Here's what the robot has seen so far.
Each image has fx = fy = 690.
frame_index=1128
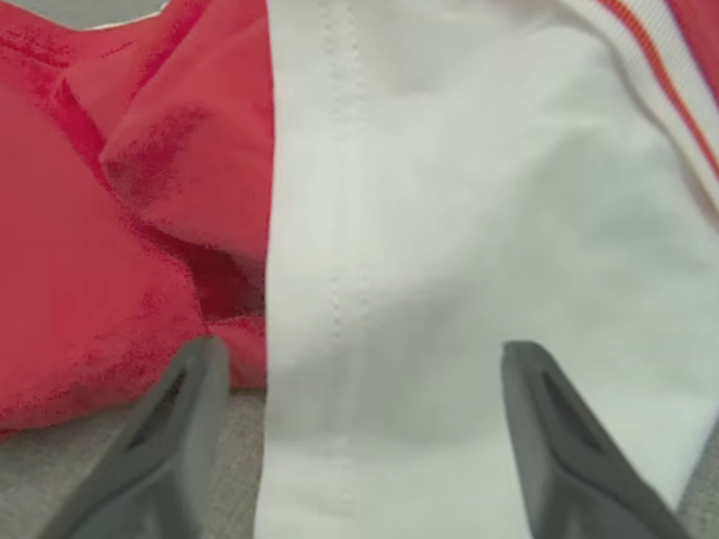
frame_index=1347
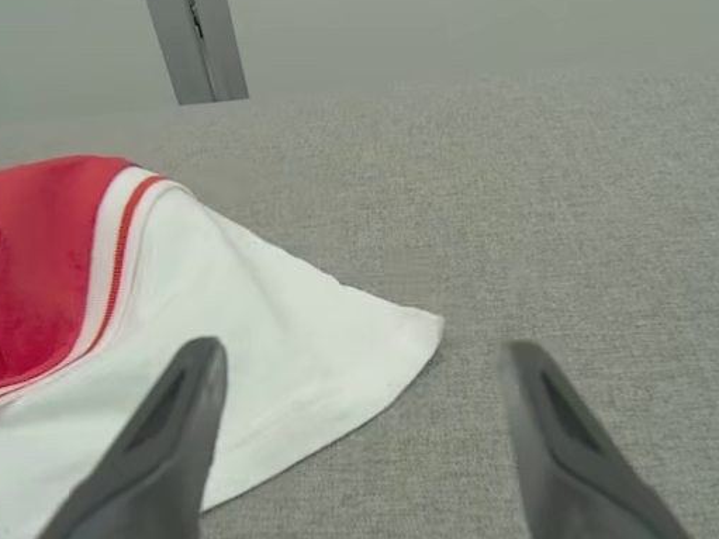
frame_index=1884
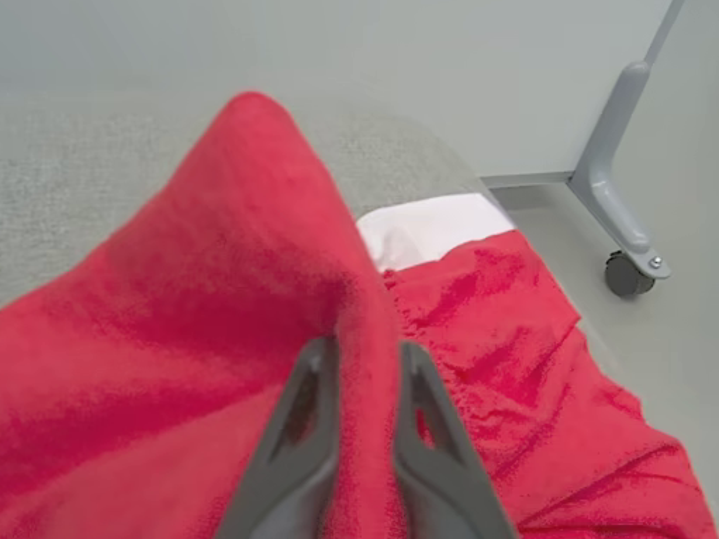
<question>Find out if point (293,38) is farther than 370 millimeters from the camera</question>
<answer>yes</answer>
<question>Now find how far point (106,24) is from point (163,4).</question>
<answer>approx. 54 millimeters</answer>
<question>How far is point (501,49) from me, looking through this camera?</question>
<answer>approx. 782 millimeters</answer>
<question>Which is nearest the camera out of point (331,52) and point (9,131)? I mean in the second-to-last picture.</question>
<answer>point (9,131)</answer>
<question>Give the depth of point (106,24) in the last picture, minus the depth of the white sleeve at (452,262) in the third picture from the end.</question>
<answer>494 millimeters</answer>
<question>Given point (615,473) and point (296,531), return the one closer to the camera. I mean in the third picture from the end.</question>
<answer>point (615,473)</answer>
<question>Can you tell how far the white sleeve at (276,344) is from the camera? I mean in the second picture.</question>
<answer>approx. 207 millimeters</answer>
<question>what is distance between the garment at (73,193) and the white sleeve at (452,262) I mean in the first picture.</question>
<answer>approx. 97 millimeters</answer>
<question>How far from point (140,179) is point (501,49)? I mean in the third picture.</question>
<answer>approx. 565 millimeters</answer>
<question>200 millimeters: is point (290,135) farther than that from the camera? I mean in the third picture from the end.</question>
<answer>no</answer>
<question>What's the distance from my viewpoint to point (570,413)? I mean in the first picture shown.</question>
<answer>approx. 91 millimeters</answer>
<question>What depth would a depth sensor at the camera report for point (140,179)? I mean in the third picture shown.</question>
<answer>approx. 320 millimeters</answer>
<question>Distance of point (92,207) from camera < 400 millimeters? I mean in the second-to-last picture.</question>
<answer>yes</answer>
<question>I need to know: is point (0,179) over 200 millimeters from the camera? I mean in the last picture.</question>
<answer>yes</answer>
